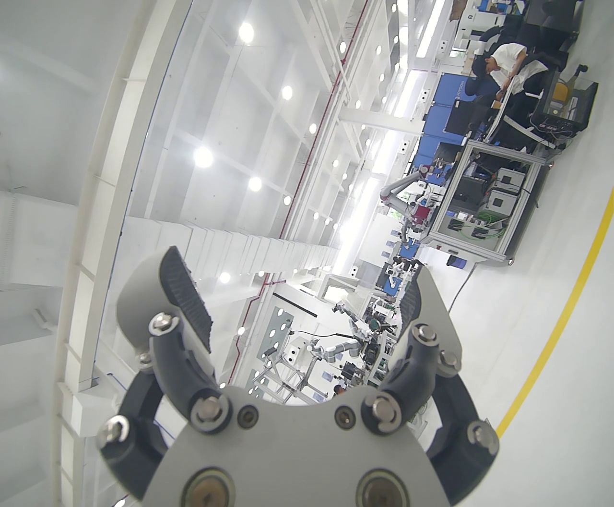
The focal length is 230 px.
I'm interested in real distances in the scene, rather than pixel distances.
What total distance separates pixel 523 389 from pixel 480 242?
164.8 cm

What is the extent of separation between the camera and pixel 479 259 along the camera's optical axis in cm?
282.4

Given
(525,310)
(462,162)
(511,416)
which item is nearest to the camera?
(511,416)

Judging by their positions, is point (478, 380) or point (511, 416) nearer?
point (511, 416)

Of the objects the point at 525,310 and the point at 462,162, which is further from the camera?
the point at 462,162

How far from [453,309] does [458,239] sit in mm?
1562

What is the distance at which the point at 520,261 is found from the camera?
223.7 cm

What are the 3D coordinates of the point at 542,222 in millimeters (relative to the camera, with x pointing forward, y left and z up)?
(2079, -2374, 339)

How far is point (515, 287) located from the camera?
7.057ft

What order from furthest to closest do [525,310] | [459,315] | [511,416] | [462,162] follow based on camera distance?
[459,315] → [462,162] → [525,310] → [511,416]

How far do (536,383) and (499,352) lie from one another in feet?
2.079

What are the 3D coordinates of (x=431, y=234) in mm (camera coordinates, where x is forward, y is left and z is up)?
(2771, -1615, 271)

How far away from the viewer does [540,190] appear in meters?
2.323

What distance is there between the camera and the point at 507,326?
2.019m

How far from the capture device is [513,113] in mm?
2280

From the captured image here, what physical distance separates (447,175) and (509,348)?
2.250 m

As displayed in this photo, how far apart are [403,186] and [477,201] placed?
93.1 cm

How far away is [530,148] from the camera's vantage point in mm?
2383

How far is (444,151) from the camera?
315.3 centimetres

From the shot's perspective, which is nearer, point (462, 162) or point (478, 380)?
point (478, 380)

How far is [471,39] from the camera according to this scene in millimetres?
3116

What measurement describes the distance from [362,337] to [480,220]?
256.0 centimetres

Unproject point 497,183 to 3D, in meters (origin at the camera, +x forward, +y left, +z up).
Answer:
(2.470, -2.232, 0.830)
